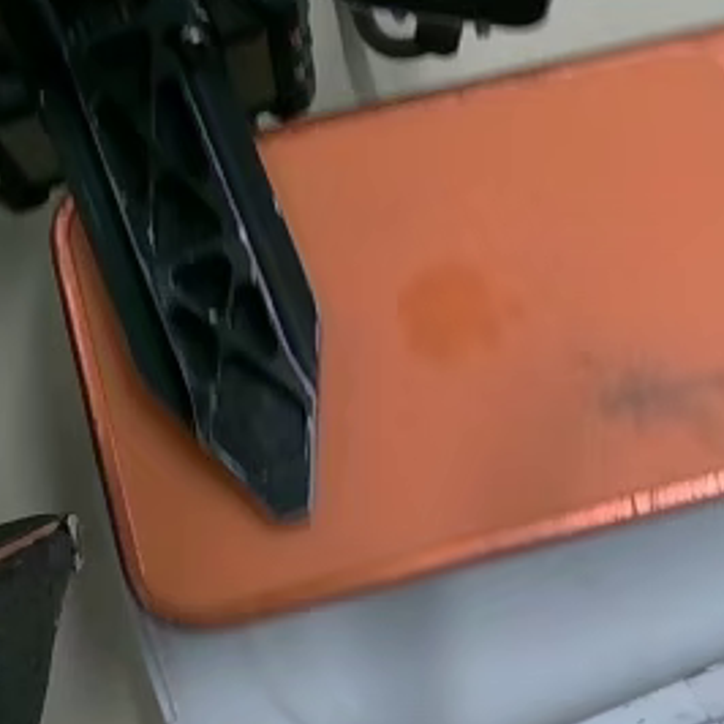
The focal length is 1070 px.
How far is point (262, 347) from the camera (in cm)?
16.5
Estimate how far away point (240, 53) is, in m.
0.181
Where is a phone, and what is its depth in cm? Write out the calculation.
Position in the image: (630, 284)
Edge pixels: (520, 74), (636, 519)
Span in the image = √((636 − 520)² + (519 − 74)²) = 460 px
Real span ≈ 8.1 cm
Depth = focal length × real span / span in the image = 1070 × 8.1 / 460 = 18.8 cm
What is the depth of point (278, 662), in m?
0.216
